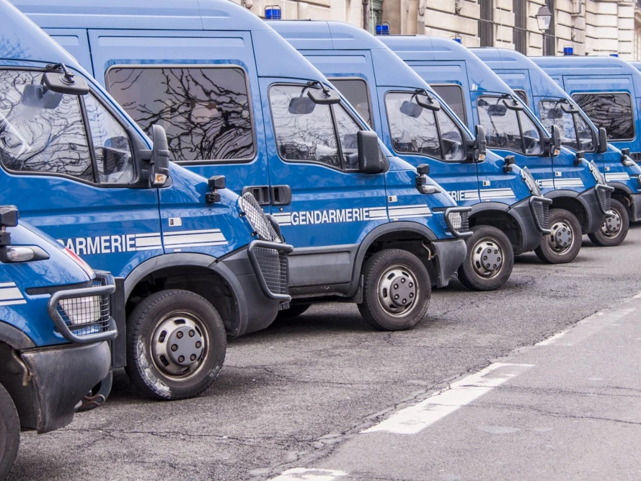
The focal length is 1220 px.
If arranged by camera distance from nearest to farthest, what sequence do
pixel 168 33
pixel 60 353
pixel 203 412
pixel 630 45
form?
pixel 60 353
pixel 203 412
pixel 168 33
pixel 630 45

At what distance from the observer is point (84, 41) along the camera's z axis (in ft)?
29.0

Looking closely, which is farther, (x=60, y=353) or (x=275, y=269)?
(x=275, y=269)

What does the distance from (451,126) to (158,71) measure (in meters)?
4.16

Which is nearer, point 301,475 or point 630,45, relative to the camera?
point 301,475

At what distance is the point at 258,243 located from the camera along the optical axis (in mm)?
7832

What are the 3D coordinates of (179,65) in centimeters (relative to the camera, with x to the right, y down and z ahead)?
(-103, -129, 901)

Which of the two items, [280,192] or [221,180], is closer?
[221,180]

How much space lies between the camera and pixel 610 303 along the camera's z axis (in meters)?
11.7

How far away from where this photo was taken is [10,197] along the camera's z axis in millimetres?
6932

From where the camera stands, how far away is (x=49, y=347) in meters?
5.40

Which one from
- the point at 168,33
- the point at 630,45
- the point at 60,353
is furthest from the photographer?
the point at 630,45

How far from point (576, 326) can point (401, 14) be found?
20477 millimetres

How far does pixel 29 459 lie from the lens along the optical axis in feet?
19.5

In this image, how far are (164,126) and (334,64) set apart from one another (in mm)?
3114

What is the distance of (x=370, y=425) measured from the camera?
257 inches

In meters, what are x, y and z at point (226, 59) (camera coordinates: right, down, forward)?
(-0.71, -1.36, 9.22)

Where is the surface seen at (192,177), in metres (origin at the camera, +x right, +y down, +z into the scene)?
(-0.79, -0.39, 7.55)

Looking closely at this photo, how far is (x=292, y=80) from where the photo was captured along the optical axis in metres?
9.50

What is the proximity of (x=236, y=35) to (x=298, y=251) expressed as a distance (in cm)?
172

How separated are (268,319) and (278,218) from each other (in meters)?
1.59

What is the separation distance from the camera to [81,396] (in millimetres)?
5548

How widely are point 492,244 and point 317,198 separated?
386cm
